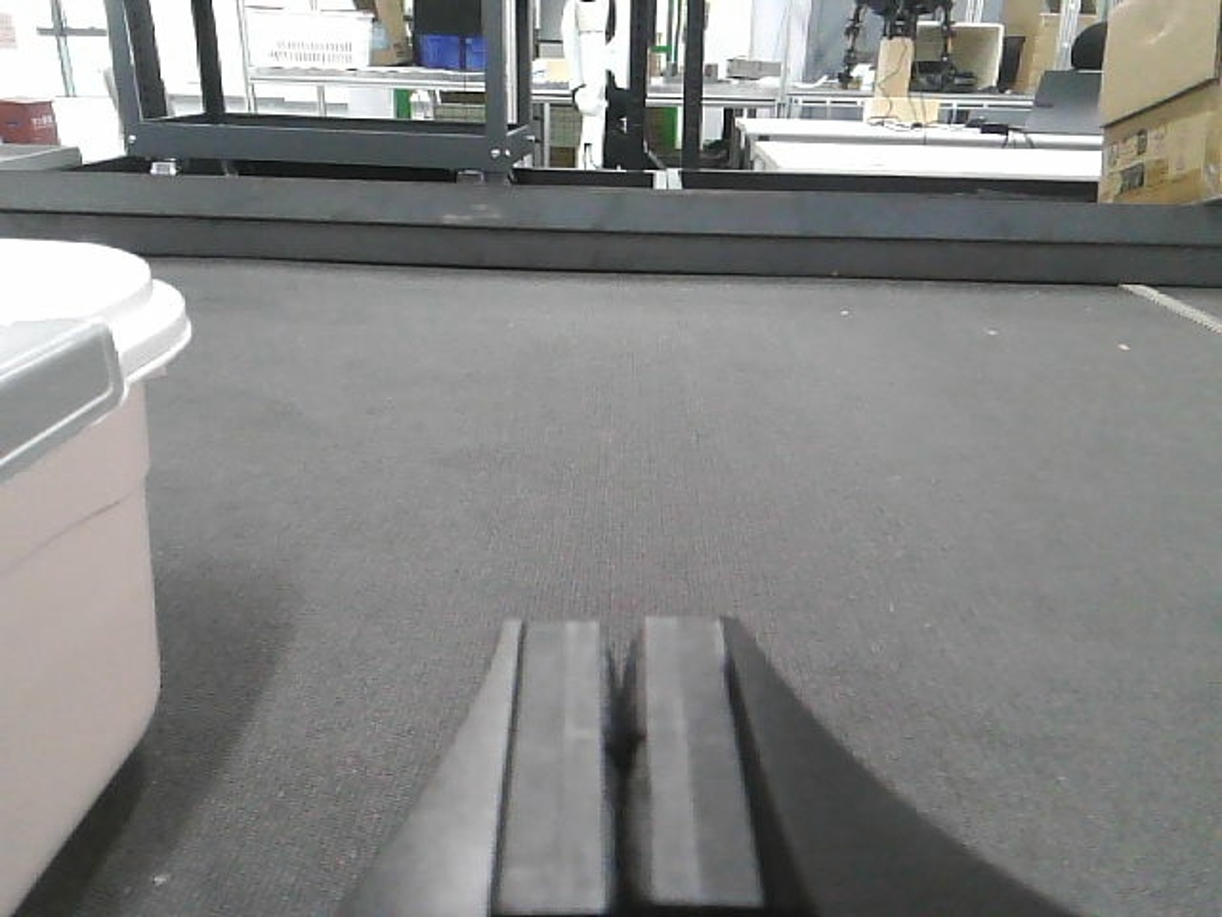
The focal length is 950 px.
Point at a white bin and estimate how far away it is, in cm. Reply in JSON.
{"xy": [79, 629], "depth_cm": 25.7}
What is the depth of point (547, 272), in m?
0.961
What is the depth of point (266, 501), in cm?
48.8
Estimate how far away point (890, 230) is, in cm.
97.4
